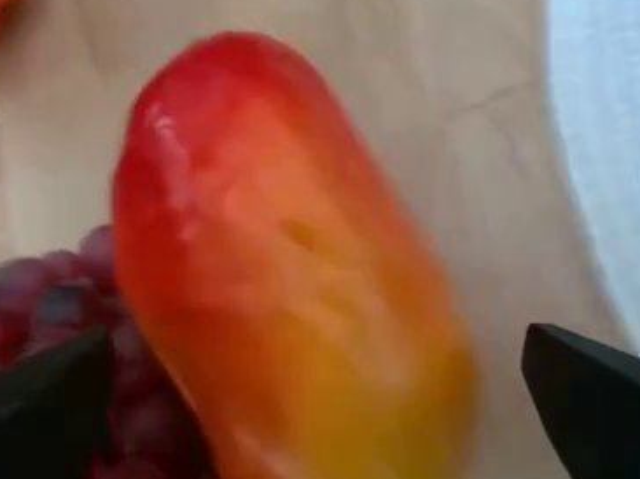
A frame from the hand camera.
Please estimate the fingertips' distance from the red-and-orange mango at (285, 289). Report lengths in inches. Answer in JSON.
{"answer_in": 0.8}
